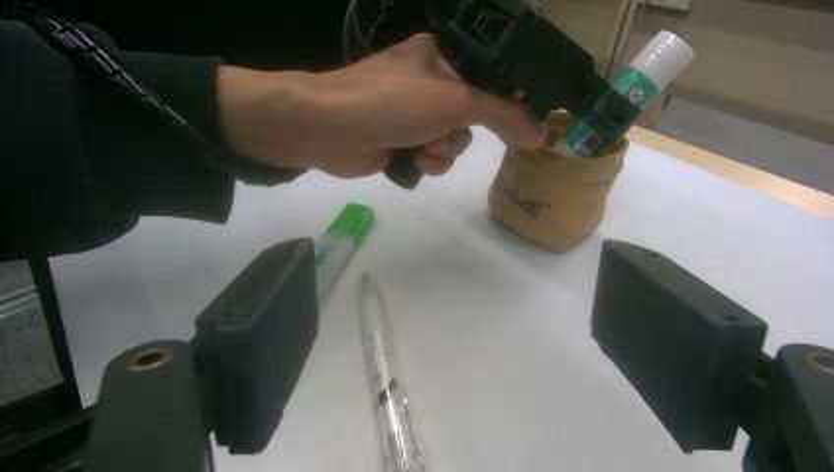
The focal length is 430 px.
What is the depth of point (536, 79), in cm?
19.8
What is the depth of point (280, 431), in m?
0.20
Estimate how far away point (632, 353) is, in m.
0.09
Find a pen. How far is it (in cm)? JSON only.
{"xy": [406, 455], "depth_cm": 18.7}
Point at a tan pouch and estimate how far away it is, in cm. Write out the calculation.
Pixel: (551, 187)
Endpoints: (503, 157), (604, 201)
Span in the image = √((604 − 503)² + (201 − 157)²) = 110 px
Physical span ≈ 7.4 cm
Distance from the camera = focal length × physical span / span in the image = 430 × 7.4 / 110 = 28.9 cm
